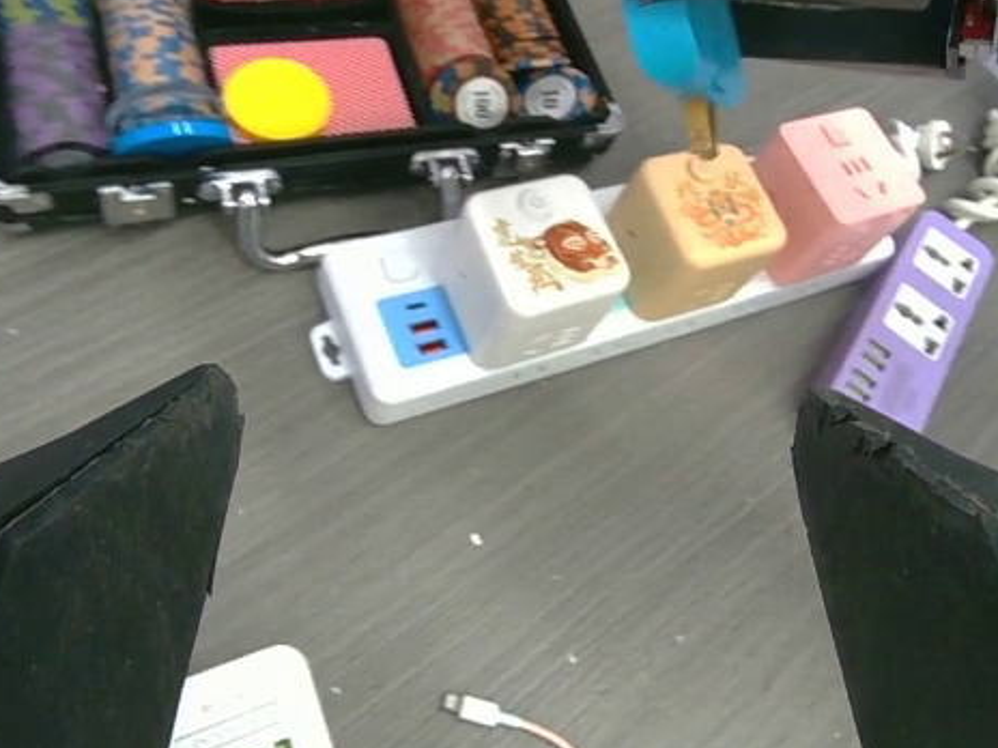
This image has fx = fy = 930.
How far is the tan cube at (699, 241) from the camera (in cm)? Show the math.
Actual size ~ 7.0 cm
Edge pixels: (675, 153), (716, 301)
Apparent size = sqrt((716 - 675)**2 + (301 - 153)**2) = 154 px
Depth = focal length * actual size / apparent size = 930 * 7.0 / 154 = 42.3 cm
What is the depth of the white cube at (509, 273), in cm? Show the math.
Actual size ~ 7.4 cm
Edge pixels: (447, 294), (612, 239)
Apparent size = sqrt((612 - 447)**2 + (294 - 239)**2) = 174 px
Depth = focal length * actual size / apparent size = 930 * 7.4 / 174 = 39.6 cm
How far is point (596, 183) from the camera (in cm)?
50.6
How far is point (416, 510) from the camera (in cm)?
39.1
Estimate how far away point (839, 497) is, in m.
0.127
